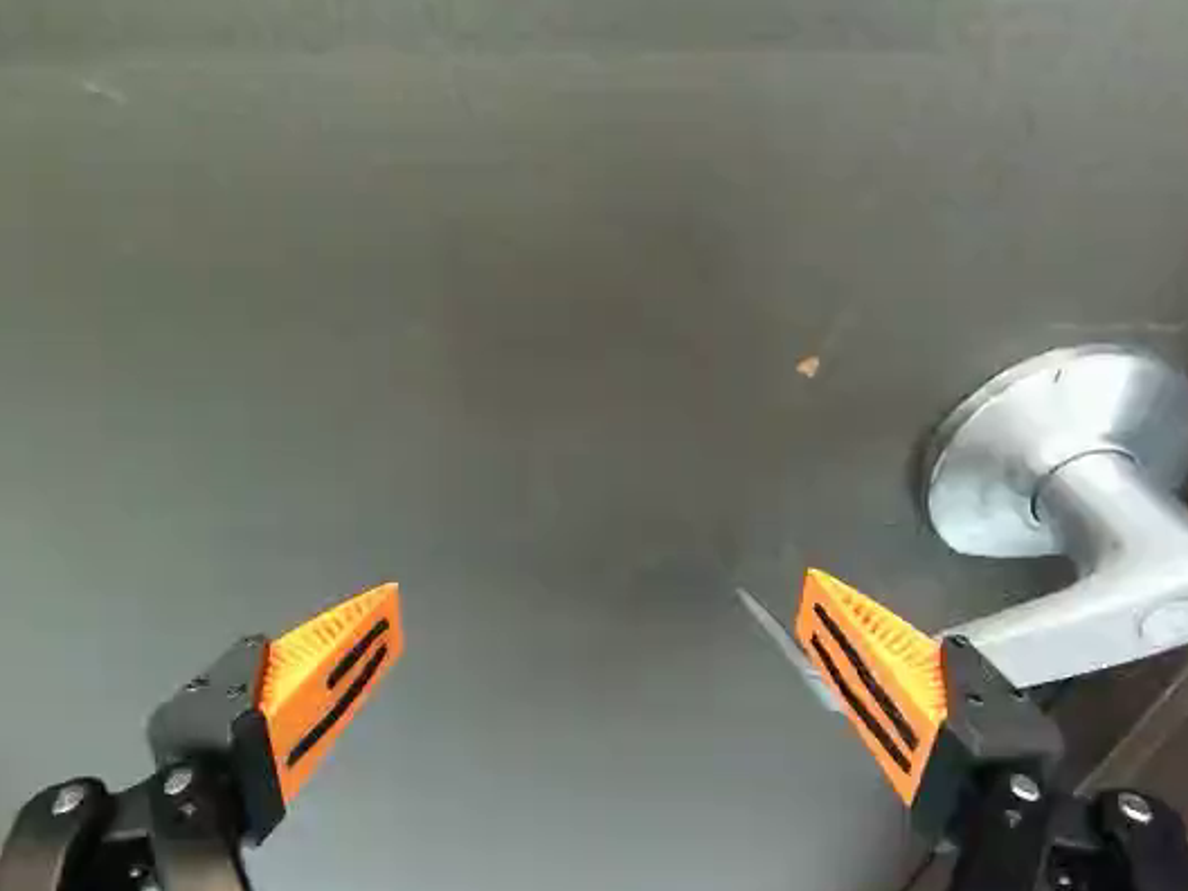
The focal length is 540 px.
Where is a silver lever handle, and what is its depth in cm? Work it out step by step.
Position in the image: (1067, 460)
Endpoints: (1026, 360), (1125, 659)
Apparent size = √((1125 − 1026)² + (659 − 360)²) = 315 px
Real size ≈ 9.2 cm
Depth = focal length × real size / apparent size = 540 × 9.2 / 315 = 15.8 cm
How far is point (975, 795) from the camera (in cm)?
10.4
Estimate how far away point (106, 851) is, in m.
0.098
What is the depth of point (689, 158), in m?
0.153
